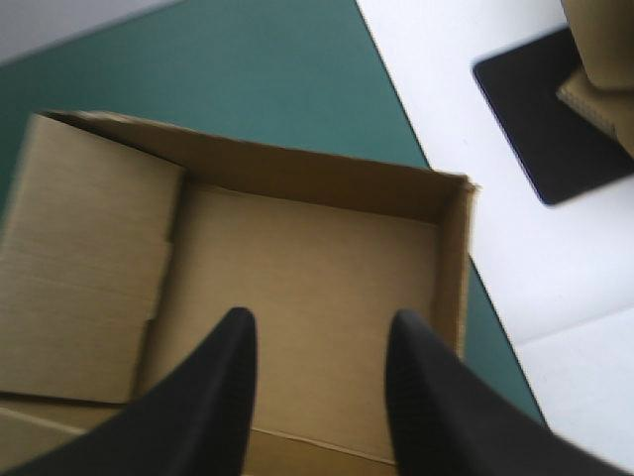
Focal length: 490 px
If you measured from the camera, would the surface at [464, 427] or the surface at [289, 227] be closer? surface at [464, 427]
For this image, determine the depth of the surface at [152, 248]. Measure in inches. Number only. 14.7
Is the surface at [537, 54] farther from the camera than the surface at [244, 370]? yes
